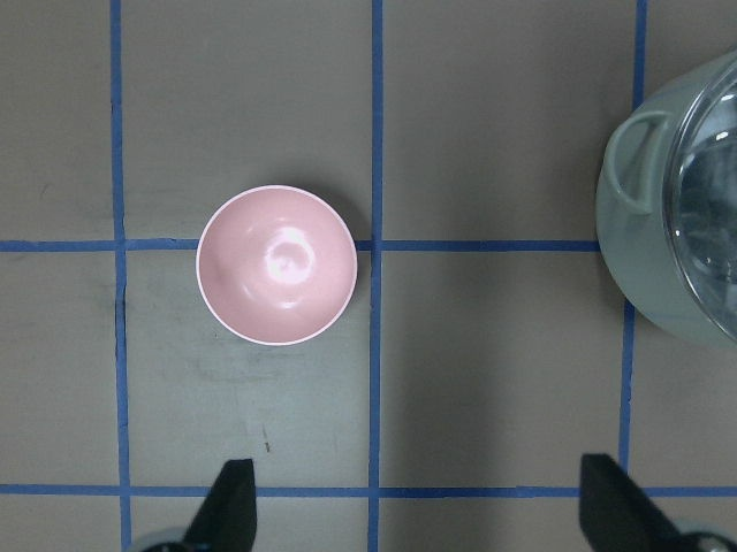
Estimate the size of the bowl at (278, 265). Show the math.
True size ≈ 13.5 cm
Edge pixels: (196, 265), (356, 265)
Size in pixels = 356 − 196 = 160 px
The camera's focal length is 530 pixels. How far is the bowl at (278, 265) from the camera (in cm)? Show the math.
Distance from the camera = focal length × true size / size in pixels = 530 × 13.5 / 160 = 44.7 cm
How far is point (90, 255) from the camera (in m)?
0.500
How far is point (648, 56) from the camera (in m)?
0.489
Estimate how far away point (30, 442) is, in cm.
51.1
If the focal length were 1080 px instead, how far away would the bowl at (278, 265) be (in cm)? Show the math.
Distance from the camera = focal length × true size / size in pixels = 1080 × 13.5 / 160 = 91.1 cm
